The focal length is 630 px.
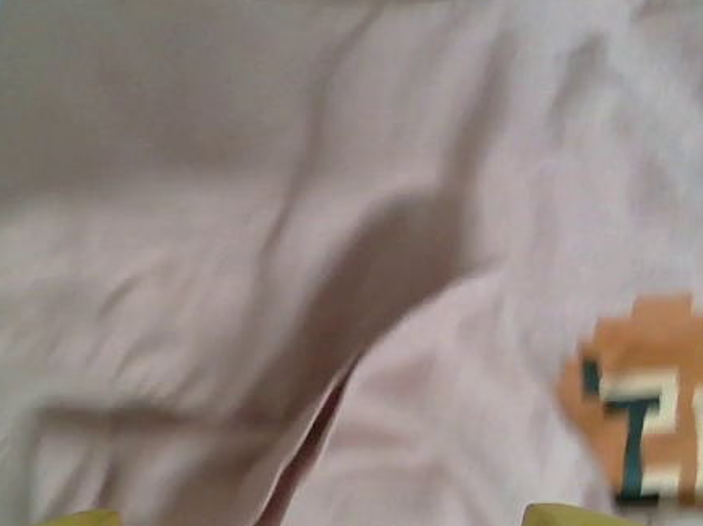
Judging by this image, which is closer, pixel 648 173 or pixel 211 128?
pixel 211 128

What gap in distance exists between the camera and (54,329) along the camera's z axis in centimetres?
19.3

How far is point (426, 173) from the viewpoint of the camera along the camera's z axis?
216mm

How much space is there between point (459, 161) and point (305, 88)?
2.24 inches

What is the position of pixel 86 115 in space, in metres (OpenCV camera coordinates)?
(-0.085, -0.047, 0.199)

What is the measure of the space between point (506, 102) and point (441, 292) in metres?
0.069

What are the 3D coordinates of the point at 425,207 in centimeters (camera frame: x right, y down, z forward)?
(2.4, -1.8, 21.5)

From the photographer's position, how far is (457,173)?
21.8 cm

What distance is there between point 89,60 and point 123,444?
123 millimetres

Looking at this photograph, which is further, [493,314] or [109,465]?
[493,314]

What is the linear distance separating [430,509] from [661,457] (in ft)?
0.279

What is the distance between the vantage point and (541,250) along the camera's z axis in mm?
221

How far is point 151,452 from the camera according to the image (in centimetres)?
19.5

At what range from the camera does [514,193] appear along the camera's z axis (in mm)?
221

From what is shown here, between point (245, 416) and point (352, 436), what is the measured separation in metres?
0.036

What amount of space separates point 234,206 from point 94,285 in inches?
2.01

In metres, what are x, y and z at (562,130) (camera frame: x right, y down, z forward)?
(0.073, -0.045, 0.225)

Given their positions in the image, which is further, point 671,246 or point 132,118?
point 671,246

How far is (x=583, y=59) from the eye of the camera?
0.228 meters

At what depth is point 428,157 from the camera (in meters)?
0.216

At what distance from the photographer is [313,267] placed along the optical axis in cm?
20.8
